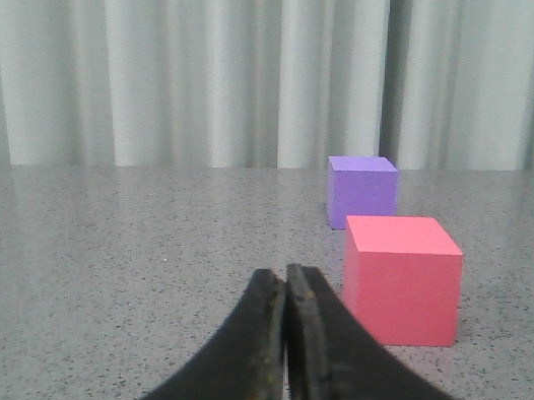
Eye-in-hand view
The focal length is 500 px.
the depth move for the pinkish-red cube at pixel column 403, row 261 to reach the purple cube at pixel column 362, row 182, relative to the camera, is farther
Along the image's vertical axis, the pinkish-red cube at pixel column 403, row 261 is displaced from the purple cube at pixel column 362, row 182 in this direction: down.
